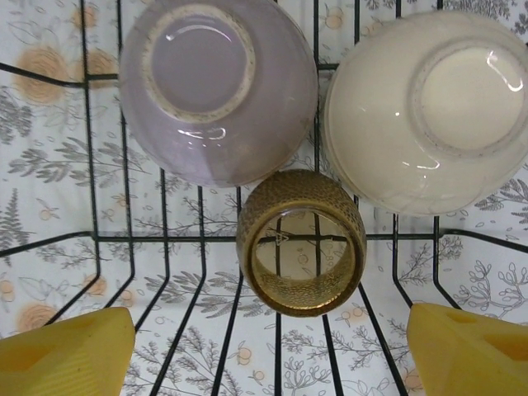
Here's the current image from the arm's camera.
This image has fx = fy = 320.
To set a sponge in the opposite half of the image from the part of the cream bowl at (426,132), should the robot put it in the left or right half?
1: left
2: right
1
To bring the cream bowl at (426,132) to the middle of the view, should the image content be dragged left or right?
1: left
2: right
1
